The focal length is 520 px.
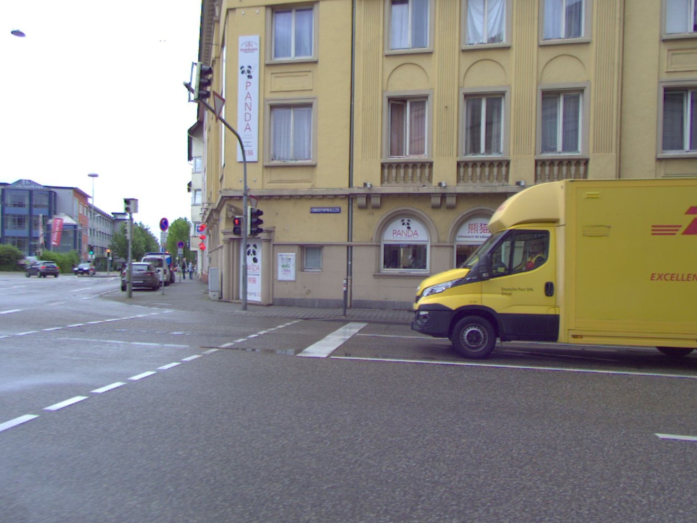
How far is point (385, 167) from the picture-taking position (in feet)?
55.3

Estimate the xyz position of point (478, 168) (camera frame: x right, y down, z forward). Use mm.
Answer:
(4003, -2786, 16488)

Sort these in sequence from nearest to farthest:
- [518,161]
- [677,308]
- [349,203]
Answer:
[677,308] < [518,161] < [349,203]

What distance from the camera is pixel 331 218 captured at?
676 inches

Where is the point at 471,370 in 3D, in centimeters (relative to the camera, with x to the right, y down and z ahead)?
(174, 149, 747)

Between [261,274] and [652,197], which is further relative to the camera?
[261,274]

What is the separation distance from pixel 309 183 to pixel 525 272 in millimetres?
10012

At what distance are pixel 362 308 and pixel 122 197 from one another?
35.4ft

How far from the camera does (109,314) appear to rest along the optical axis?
13.4 meters

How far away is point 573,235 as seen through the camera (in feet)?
27.3

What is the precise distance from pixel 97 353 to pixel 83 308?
756cm

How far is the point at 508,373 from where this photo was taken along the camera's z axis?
7341 mm

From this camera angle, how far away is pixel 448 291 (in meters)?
8.67

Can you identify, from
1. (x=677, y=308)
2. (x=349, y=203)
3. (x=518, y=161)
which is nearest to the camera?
(x=677, y=308)

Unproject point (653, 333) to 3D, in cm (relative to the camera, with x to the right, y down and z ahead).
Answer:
(463, 105, 822)

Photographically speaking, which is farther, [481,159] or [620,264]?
[481,159]

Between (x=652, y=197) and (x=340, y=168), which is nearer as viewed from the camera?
(x=652, y=197)

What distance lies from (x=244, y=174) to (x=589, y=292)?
12.1 meters

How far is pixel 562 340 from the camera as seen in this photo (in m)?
8.33

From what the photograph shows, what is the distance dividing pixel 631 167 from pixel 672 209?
28.5 ft

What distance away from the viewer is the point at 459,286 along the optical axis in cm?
861

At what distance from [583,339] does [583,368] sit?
553 millimetres

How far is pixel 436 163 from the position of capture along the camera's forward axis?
1641 cm
